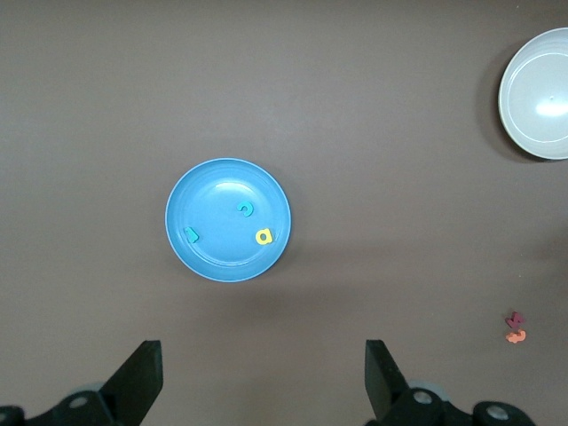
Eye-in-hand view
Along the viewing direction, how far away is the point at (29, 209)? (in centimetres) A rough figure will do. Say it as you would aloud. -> fifty-six centimetres
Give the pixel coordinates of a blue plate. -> (204, 191)
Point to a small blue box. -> no small blue box in this image
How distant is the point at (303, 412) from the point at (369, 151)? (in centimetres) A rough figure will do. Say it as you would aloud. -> forty-seven centimetres
